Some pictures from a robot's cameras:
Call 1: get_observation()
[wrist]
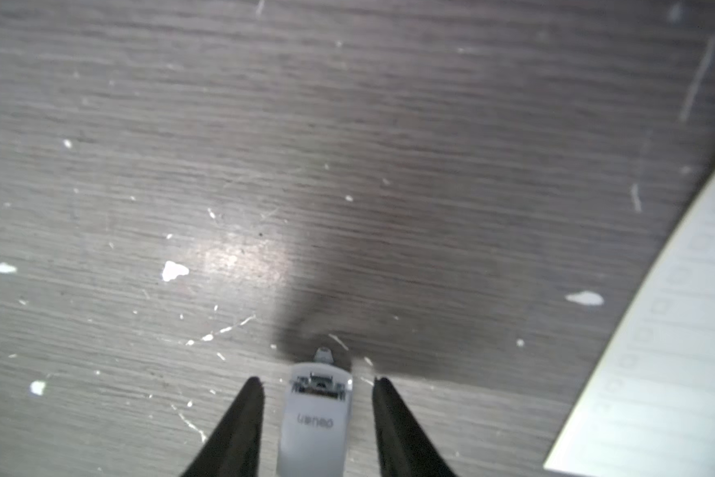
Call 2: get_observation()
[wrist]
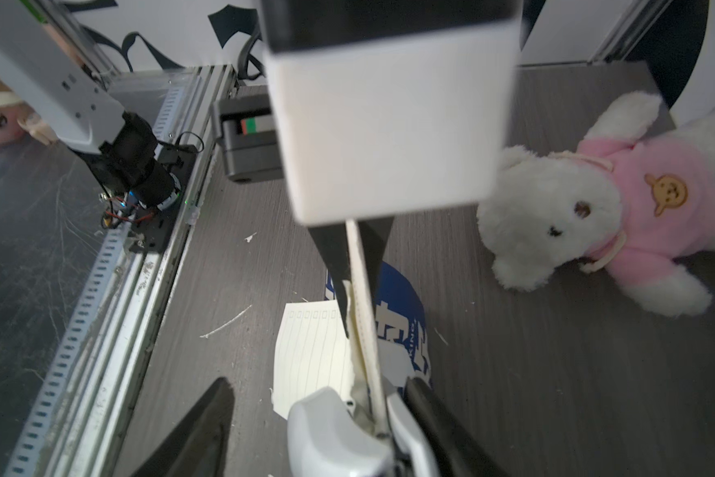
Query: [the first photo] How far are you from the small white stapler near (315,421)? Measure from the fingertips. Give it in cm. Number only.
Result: 1.2
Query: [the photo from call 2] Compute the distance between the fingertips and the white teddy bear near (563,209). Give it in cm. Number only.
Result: 29.6
